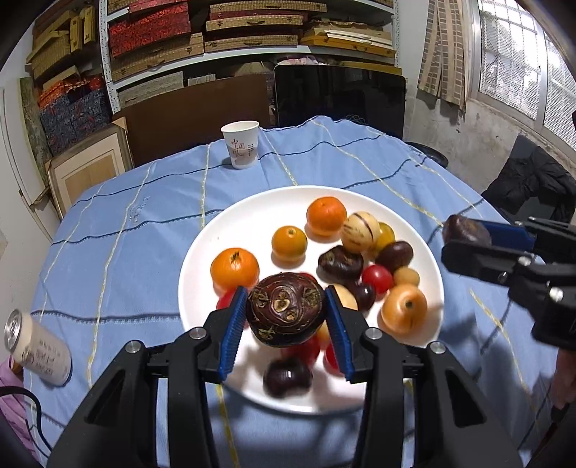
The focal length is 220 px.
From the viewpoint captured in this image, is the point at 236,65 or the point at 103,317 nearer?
the point at 103,317

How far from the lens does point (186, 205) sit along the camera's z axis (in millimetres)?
338

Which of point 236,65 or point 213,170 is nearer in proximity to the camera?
point 213,170

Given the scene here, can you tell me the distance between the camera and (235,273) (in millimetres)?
186

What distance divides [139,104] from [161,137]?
0.250 meters

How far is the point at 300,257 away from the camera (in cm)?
22.5

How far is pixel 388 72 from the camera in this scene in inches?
43.69

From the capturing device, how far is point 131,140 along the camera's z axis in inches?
36.44

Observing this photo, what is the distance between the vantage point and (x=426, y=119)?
1215 mm

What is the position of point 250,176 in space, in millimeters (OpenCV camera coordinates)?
(-62, -111, 393)

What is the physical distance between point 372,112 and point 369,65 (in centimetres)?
34.7

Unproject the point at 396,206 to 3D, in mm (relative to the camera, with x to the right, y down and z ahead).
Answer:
(176, -49, 315)

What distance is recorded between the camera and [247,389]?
121mm

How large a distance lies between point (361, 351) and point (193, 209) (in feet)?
1.052

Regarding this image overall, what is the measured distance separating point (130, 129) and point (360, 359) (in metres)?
1.364

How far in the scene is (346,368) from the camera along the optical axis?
0.222 feet

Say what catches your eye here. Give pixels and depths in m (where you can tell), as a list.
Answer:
- paper cup (241, 143): 0.375 m
- dark monitor (338, 97): 1.129 m
- dark brown round fruit (286, 309): 0.101 m
- striped pale melon (359, 232): 0.192 m
- drink can (35, 346)
- white plate (230, 230): 0.252 m

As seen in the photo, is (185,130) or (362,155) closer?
(362,155)
